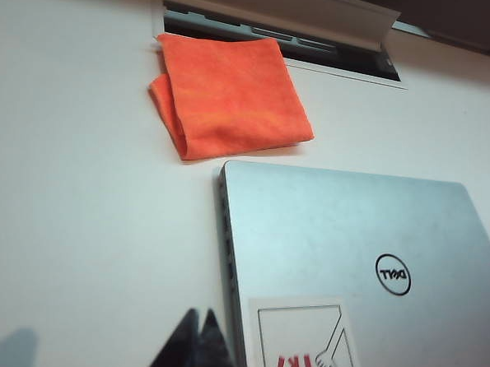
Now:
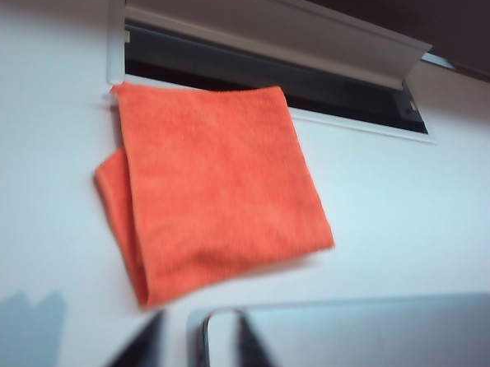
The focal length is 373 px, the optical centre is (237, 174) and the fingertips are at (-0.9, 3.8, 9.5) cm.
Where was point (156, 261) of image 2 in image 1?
[191, 129]
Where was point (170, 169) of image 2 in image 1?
[197, 85]
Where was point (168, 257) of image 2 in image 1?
[198, 128]
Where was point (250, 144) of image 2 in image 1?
[253, 75]
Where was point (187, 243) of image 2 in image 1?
[210, 123]
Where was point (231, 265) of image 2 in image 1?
[240, 141]
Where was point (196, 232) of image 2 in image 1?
[216, 119]
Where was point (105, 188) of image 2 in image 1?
[156, 94]
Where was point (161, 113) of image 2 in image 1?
[190, 53]
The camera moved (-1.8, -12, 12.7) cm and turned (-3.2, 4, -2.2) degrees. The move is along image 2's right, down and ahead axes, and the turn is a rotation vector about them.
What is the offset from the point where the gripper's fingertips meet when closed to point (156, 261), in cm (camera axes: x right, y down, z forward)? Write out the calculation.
Match in image 1: (191, 129)
Lens distortion: small
Corrected for the turn = (191, 129) rotated by (3.2, -4, 2.2) degrees = (166, 105)
Parallax in y = 105 - 261 = -156 px
Pixels from centre = 105 - 174 = -69 px
Depth = (focal length * move down - pixels from centre * move ahead) / parallax = (373 * (-12) - (-69) * 12.7) / (-156) = (-4476 - (-876.3)) / (-156) = -3599.7 / (-156) = 23.1 cm
Right of the camera = (x - centre x) * depth / focal length = (156 - 237) * 23.1 / 373 = -5.0 cm
Down from the camera = (y - centre y) * depth / focal length = (261 - 174) * 23.1 / 373 = 5.4 cm
From the fingertips = (right, down, depth) - fingertips = (-5.0, 5.4, 23.1) - (-0.9, 3.8, 9.5) = (-4.1, 1.6, 13.6) cm
Between the fingers? no
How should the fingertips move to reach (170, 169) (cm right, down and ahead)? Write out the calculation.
Match in image 1: (197, 85)
Lens distortion: small
Corrected for the turn = (197, 85) rotated by (3.2, -4, 2.2) degrees = (174, 60)
Parallax in y = 60 - 169 = -109 px
Pixels from centre = 60 - 174 = -114 px
Depth = (focal length * move down - pixels from centre * move ahead) / parallax = (373 * (-12) - (-114) * 12.7) / (-109) = (-4476 - (-1447.8)) / (-109) = -3028.2 / (-109) = 27.8 cm
Right of the camera = (x - centre x) * depth / focal length = (170 - 237) * 27.8 / 373 = -5.0 cm
Down from the camera = (y - centre y) * depth / focal length = (169 - 174) * 27.8 / 373 = -0.4 cm
From the fingertips = (right, down, depth) - fingertips = (-5.0, -0.4, 27.8) - (-0.9, 3.8, 9.5) = (-4.1, -4.2, 18.3) cm
Between the fingers? no
